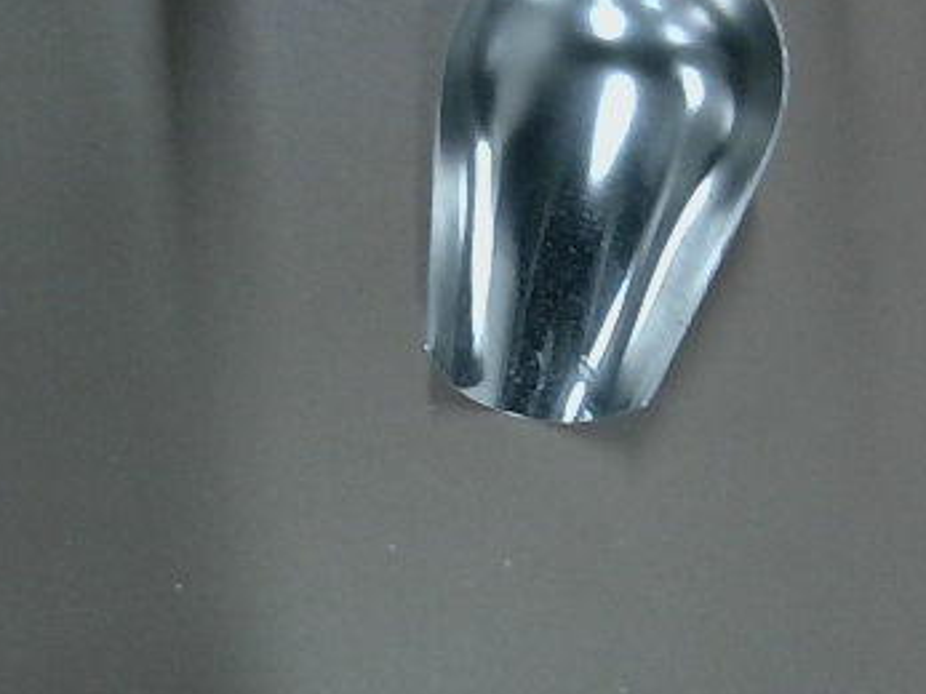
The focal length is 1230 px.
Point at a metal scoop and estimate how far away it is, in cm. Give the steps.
Position in the image: (620, 68)
Endpoints: (454, 43), (778, 124)
Size in the image = sqrt((778 - 454)**2 + (124 - 43)**2) = 334 px
True size ~ 9.7 cm
Distance from the camera = focal length * true size / size in the image = 1230 * 9.7 / 334 = 35.7 cm
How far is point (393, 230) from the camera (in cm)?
38.7
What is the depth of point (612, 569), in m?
0.389
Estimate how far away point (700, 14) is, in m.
0.356
